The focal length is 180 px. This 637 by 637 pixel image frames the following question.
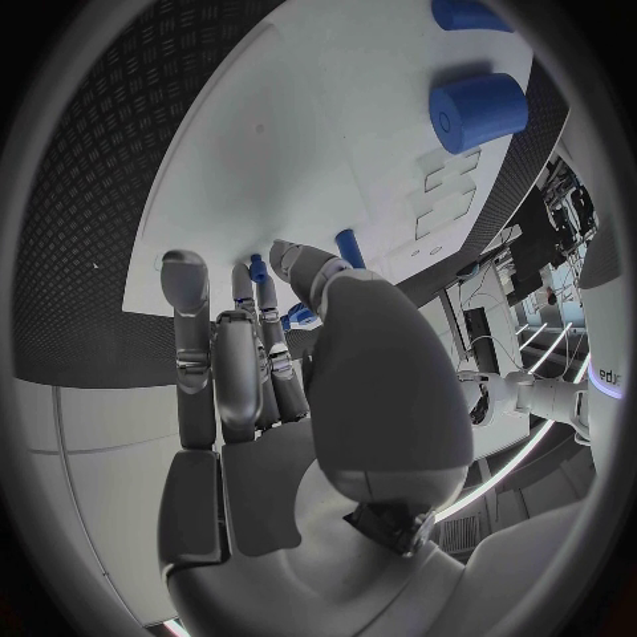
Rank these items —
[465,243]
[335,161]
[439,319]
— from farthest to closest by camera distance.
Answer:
[439,319] → [465,243] → [335,161]

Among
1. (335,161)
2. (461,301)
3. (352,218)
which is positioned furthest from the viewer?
(461,301)

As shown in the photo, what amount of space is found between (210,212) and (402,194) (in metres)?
0.149

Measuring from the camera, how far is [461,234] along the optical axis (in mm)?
235

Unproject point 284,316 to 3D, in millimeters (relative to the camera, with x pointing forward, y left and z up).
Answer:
(296, 49, 1)

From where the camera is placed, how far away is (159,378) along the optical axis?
40.7 centimetres

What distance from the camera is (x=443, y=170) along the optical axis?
0.327 feet

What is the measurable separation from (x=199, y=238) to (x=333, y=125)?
99 mm

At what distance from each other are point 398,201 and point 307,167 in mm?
94

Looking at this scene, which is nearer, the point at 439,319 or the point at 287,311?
the point at 287,311

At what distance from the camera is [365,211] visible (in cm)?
13.5

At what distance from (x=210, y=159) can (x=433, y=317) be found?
69.73 inches

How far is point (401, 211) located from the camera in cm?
15.0

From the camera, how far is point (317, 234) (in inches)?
5.60

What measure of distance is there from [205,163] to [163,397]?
1241 mm

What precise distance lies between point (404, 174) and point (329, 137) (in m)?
0.071

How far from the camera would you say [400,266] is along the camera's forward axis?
0.270 meters

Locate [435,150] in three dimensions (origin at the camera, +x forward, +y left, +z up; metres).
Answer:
(0.091, -0.091, 0.100)

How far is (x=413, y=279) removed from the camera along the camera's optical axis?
0.411m

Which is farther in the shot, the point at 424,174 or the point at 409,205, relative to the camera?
the point at 409,205

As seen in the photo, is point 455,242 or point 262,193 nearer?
point 262,193

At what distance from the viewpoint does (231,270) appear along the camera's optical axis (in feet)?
0.466

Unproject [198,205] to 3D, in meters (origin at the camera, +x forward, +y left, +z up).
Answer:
(0.080, 0.065, 0.051)
